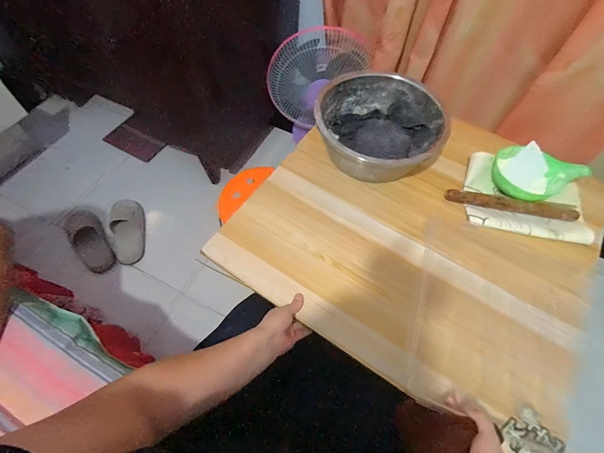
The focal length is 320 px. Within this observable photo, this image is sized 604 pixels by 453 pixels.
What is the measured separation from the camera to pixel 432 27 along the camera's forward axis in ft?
3.190

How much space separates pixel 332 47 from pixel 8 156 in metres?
1.313

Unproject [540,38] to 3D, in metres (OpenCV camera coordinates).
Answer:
(0.656, -0.517, 0.876)

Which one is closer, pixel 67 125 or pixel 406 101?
pixel 406 101

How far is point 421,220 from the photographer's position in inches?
27.02

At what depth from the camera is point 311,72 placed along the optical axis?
4.012 ft

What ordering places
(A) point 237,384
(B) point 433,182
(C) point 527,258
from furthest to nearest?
(B) point 433,182 → (C) point 527,258 → (A) point 237,384

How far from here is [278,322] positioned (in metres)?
0.515

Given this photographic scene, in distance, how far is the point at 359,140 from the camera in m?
0.778

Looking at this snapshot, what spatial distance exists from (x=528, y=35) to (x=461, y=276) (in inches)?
29.39

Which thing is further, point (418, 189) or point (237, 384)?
point (418, 189)

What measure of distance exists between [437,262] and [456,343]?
0.501 ft

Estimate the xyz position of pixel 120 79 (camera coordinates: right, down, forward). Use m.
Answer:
(-0.781, -0.634, 1.370)

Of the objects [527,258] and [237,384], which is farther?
[527,258]

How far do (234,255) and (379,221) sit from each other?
0.311 metres

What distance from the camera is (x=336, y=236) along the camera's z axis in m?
0.662

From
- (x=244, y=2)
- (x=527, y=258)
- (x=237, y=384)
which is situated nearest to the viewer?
(x=237, y=384)

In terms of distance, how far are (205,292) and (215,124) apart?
0.734 m

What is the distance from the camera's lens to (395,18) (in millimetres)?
951

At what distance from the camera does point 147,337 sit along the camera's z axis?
0.953 m

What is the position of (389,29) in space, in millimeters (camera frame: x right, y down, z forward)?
(267, -602, 975)

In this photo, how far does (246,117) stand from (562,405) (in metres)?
1.384

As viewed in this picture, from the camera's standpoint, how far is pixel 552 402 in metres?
0.527
